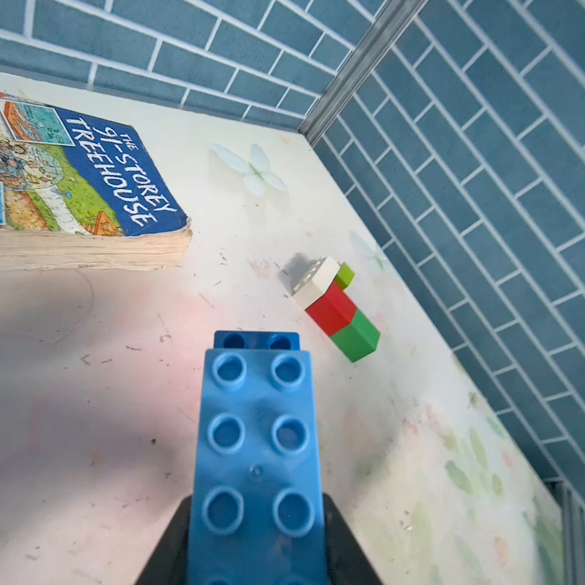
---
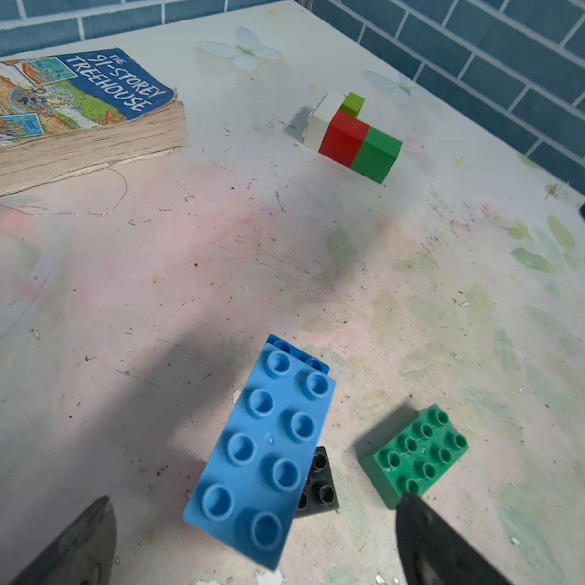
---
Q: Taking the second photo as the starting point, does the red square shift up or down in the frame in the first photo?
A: down
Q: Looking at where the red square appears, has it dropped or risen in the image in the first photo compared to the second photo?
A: dropped
